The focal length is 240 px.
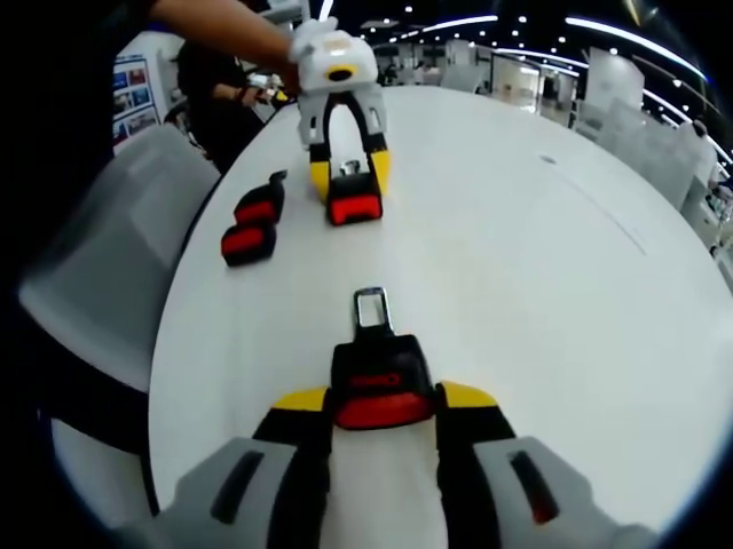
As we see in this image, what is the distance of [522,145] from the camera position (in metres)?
0.374

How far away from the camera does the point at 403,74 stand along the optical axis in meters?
4.186

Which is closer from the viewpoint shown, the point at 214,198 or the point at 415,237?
the point at 415,237

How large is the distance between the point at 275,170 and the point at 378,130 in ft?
0.715

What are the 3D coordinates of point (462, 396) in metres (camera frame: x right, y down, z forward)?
(0.036, 0.049, 0.088)

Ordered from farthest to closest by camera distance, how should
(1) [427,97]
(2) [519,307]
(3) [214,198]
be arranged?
1. (1) [427,97]
2. (3) [214,198]
3. (2) [519,307]

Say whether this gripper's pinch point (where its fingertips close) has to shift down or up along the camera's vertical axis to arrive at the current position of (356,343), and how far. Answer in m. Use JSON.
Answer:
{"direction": "up", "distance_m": 0.027}

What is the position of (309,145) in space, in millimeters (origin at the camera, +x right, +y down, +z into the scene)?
(-69, -141, 221)

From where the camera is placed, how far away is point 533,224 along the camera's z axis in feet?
0.685

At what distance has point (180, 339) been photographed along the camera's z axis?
157 mm

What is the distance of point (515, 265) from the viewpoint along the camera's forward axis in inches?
6.92

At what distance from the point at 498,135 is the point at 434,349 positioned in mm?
513

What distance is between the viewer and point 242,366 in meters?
0.141

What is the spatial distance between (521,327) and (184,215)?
1.496ft

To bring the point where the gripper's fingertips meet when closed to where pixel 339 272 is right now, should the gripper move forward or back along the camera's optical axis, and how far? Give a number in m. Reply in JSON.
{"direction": "forward", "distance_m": 0.063}

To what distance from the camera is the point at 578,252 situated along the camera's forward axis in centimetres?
17.9

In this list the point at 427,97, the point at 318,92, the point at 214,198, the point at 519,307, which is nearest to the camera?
the point at 519,307

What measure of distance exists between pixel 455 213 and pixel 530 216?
0.090m

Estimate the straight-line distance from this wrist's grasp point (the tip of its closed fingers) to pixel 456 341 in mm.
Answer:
55

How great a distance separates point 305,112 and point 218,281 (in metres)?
0.196

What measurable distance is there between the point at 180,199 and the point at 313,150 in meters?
0.266

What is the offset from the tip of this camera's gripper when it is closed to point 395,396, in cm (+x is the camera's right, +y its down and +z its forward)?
(0.5, -0.9, -2.6)

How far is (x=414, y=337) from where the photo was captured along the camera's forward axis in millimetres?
126

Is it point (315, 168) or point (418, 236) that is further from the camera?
point (315, 168)

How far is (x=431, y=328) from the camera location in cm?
15.0

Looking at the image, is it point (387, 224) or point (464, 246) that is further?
point (387, 224)

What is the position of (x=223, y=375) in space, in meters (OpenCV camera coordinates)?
(-0.107, 0.068, 0.137)
